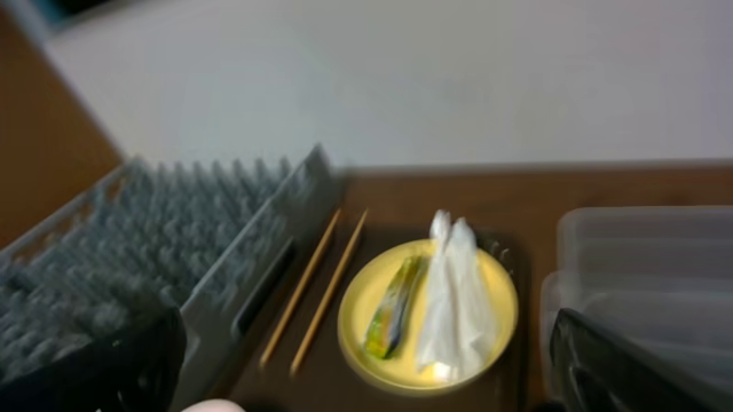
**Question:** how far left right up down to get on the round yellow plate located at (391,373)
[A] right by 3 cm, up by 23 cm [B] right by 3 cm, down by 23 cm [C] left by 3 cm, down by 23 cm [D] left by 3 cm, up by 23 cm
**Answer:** B

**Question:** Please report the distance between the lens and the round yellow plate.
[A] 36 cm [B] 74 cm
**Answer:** A

